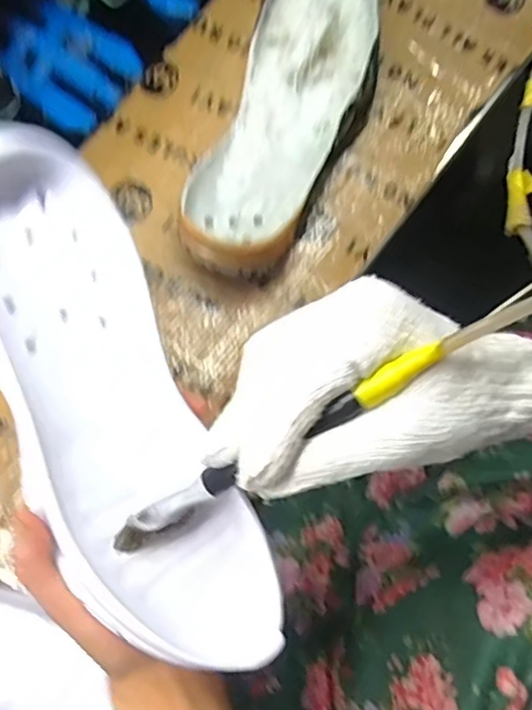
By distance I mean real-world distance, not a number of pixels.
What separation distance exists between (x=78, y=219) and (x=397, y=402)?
0.167 m

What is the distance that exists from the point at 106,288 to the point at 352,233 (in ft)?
0.788

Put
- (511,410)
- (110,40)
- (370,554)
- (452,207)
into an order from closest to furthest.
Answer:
1. (511,410)
2. (370,554)
3. (110,40)
4. (452,207)

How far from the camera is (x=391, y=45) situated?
51.9 cm

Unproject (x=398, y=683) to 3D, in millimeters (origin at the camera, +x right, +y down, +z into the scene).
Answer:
(89, 220, 397)

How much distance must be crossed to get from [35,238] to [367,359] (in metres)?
0.161

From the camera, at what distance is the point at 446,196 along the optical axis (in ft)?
3.833

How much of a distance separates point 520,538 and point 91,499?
1.010 feet

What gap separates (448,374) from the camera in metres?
0.251

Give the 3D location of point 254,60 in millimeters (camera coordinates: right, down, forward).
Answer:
(-10, -219, 467)

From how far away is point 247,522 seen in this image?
31.5 cm

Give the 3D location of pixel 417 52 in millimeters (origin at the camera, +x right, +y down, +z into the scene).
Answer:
(120, -240, 506)

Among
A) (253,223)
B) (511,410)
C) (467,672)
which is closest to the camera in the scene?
(511,410)

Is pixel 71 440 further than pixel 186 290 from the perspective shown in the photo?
No

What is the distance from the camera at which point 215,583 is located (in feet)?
0.969

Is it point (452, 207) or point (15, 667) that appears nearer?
point (15, 667)

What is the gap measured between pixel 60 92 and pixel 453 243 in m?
0.868

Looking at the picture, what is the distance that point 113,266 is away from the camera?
284 mm

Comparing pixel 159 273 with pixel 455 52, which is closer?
pixel 159 273

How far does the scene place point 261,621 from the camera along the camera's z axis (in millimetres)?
291

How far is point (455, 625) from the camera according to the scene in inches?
14.99

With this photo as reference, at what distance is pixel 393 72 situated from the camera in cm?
50.5

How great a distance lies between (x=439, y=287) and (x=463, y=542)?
34.49 inches
